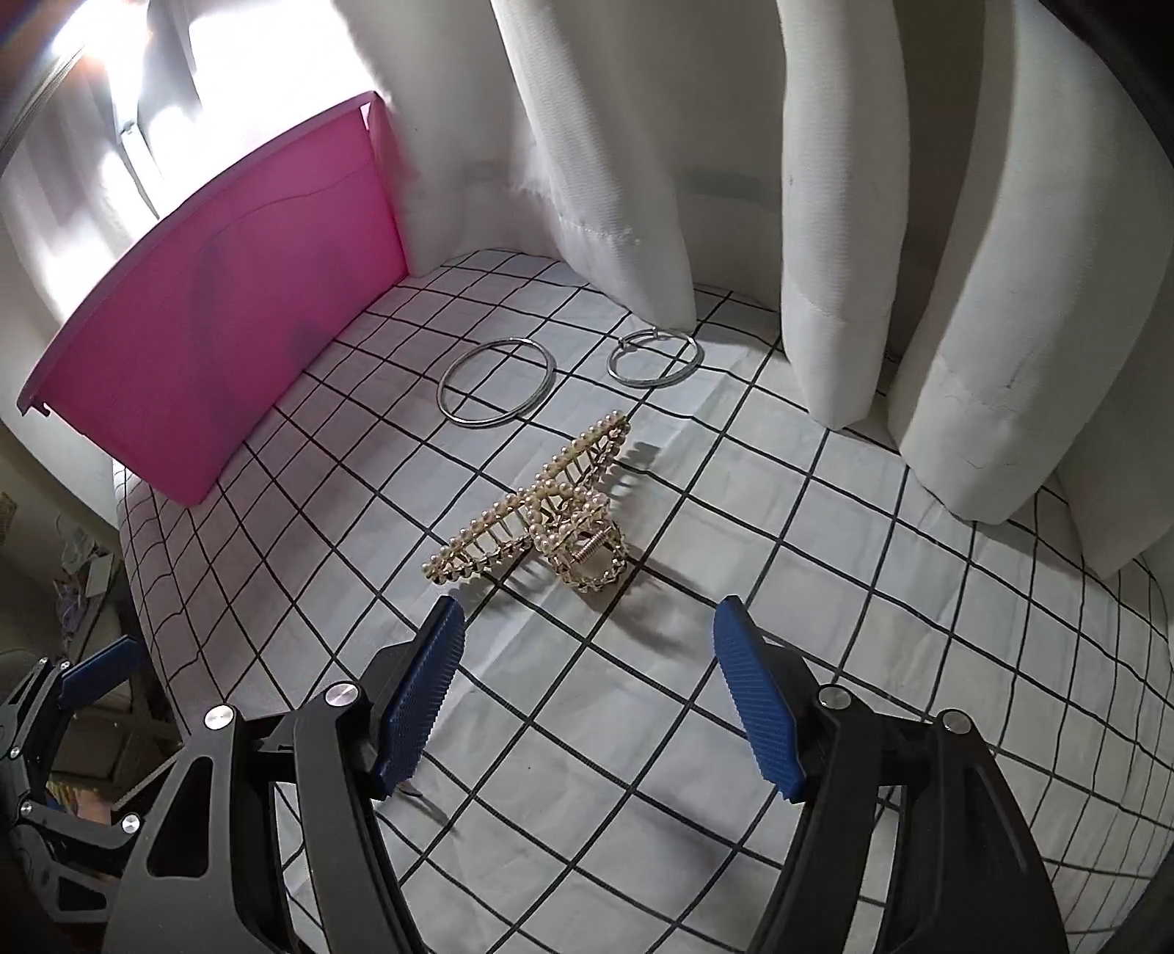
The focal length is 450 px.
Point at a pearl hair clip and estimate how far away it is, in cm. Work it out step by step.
Position in the image: (507, 528)
Edge pixels: (521, 490), (599, 588)
Size in the image = sqrt((599 - 521)**2 + (588 - 490)**2) = 125 px
True size ~ 4.9 cm
Distance = focal length * true size / size in the image = 450 * 4.9 / 125 = 17.6 cm
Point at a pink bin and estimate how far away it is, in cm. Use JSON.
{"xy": [230, 346], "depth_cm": 23.2}
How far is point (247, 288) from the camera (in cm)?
22.4
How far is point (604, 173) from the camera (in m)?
0.176
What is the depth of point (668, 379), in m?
0.235
